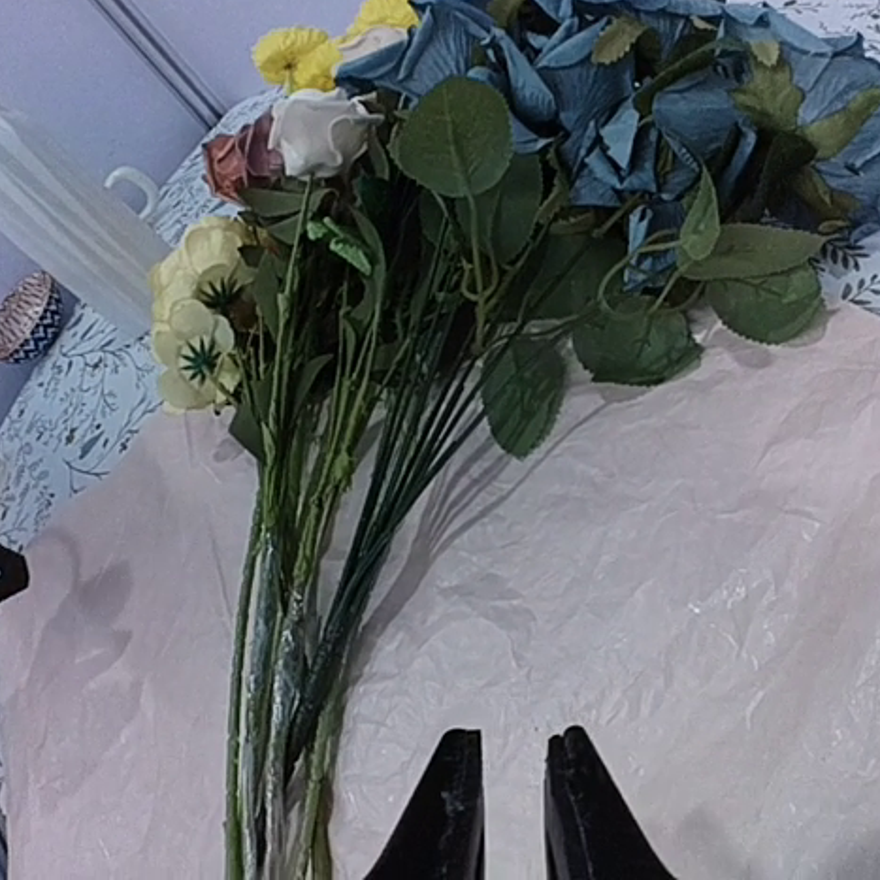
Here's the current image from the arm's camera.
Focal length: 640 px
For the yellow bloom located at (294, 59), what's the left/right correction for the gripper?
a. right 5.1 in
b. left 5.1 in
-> b
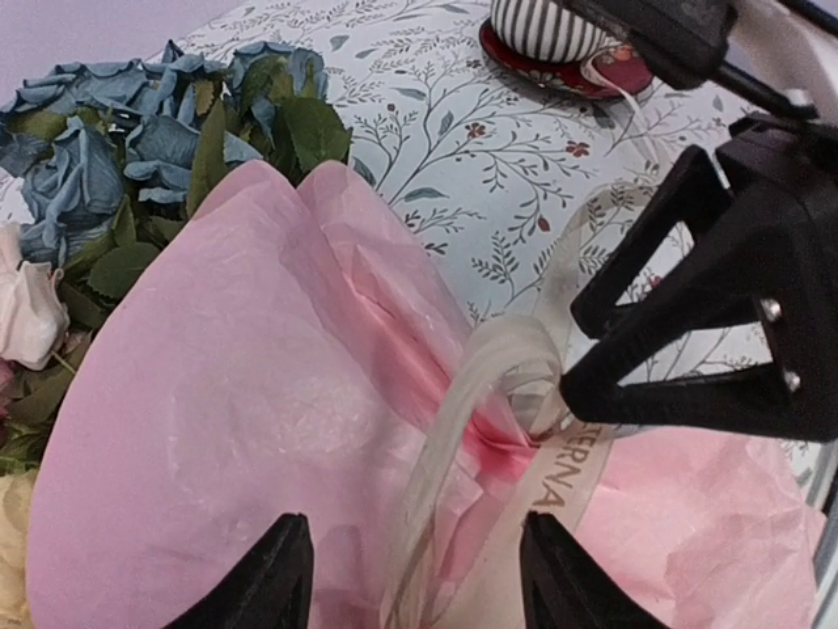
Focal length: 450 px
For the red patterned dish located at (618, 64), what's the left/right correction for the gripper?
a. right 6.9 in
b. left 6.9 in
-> a
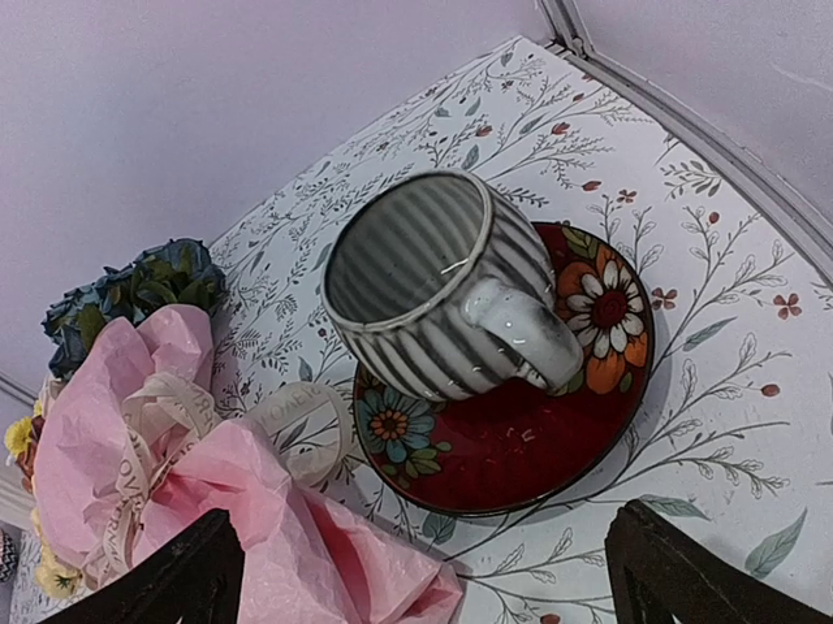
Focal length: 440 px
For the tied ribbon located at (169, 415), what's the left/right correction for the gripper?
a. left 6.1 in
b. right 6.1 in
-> a
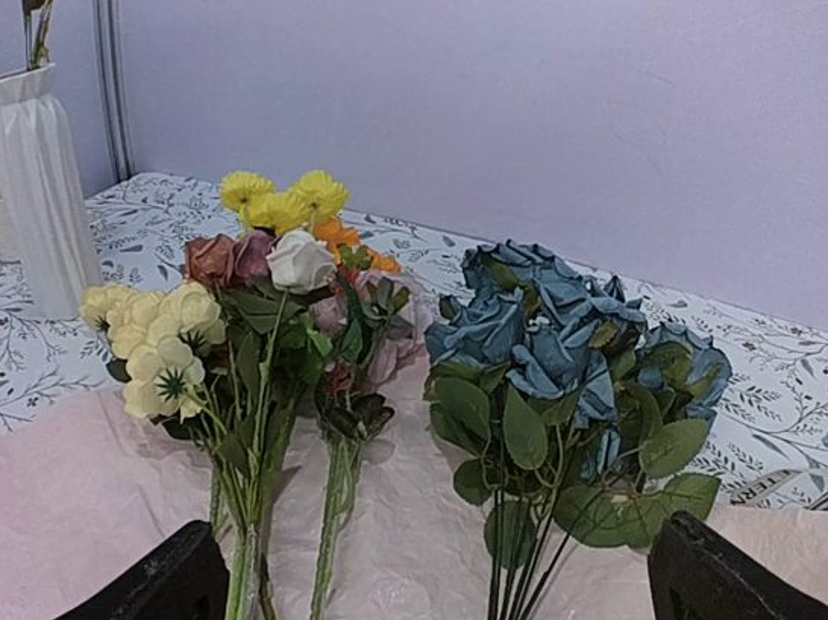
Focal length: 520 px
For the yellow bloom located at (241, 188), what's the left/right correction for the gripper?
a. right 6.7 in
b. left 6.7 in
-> b
